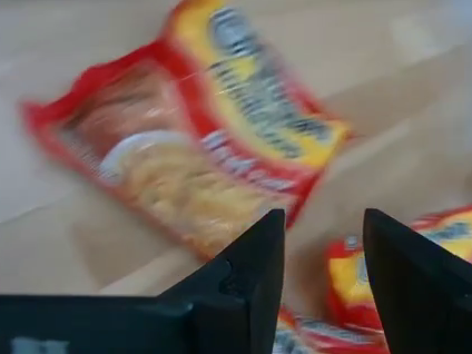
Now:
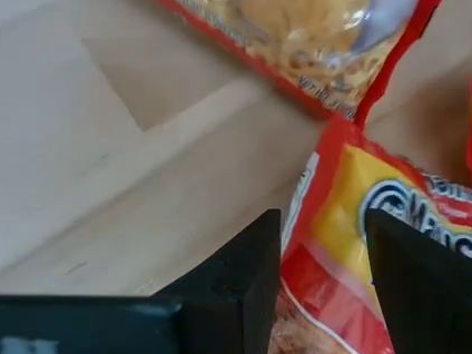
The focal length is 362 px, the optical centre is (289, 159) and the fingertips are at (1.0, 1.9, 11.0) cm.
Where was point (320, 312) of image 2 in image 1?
out of view
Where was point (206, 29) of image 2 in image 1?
[158, 224]
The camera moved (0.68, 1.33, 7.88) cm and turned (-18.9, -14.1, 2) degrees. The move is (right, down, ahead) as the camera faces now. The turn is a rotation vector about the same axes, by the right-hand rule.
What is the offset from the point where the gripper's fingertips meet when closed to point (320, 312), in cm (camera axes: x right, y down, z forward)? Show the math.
Match in image 1: out of view, so can't triangulate
Depth ≈ 11.5 cm
Right of the camera = (x - centre x) × depth / focal length = (320 - 289) × 11.5 / 362 = 1.0 cm
Down from the camera = (y - centre y) × depth / focal length = (312 - 159) × 11.5 / 362 = 4.9 cm
Offset = (right, down, depth) - fingertips = (1.0, 4.9, 11.5) - (1.0, 1.9, 11.0) = (0.0, 3.0, 0.5) cm
Between the fingers? no
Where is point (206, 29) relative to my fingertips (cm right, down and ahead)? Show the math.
Match in image 1: (158, 224)
Lens distortion: small
Corrected for the turn = (158, 224) rotated by (18.9, 14.1, -2) degrees = (254, 105)
Shift in y = 105 - 29 = 76 px
Pixels from centre = 105 - 159 = -54 px
Depth = (focal length × move down - pixels from centre × move ahead) / shift = (362 × 1.33 - (-54) × 7.88) / 76 = (481.46 - (-425.52)) / 76 = 906.98 / 76 = 11.9 cm
Right of the camera = (x - centre x) × depth / focal length = (206 - 289) × 11.9 / 362 = -2.7 cm
Down from the camera = (y - centre y) × depth / focal length = (29 - 159) × 11.9 / 362 = -4.3 cm
Offset = (right, down, depth) - fingertips = (-2.7, -4.3, 11.9) - (1.0, 1.9, 11.0) = (-3.7, -6.2, 0.9) cm
Between the fingers? no
